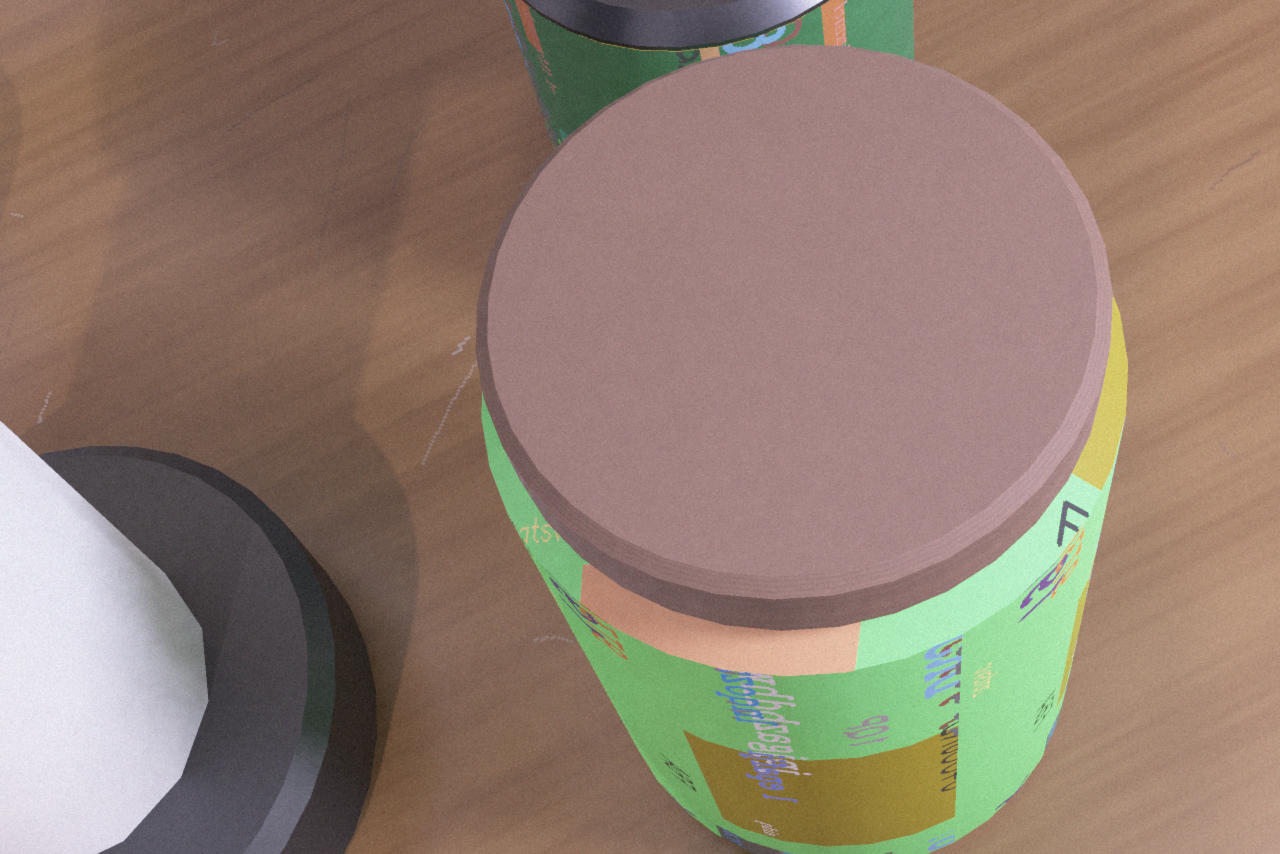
Find which of the jar at [811, 435] and pixel [303, 840] lies farther from the camera. Answer: Probably pixel [303, 840].
Find which of pixel [673, 570] and pixel [983, 716] lies farther from the camera. Answer: Probably pixel [983, 716].
Find which of pixel [711, 21] and pixel [1057, 612] lies farther from the camera. Answer: Probably pixel [711, 21].
Judge whether pixel [213, 728] lies more than 20 centimeters away from the camera. (yes/no) Answer: Yes
How far is pixel [303, 840] located from pixel [673, 570] in centimetres? Answer: My estimate is 14.2 centimeters.
Let me know the depth of pixel [284, 638]. Answer in centimetres. Answer: About 32.4 centimeters.
